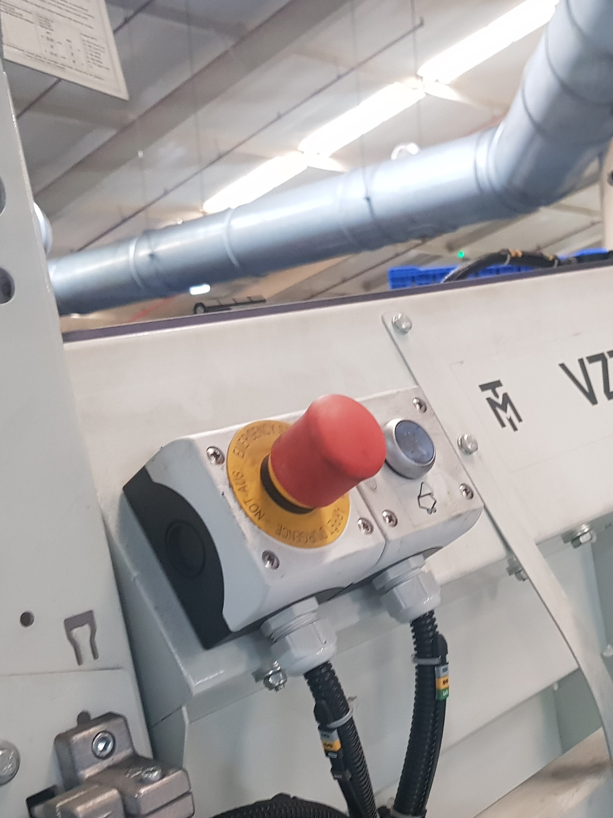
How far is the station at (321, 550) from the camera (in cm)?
50.6
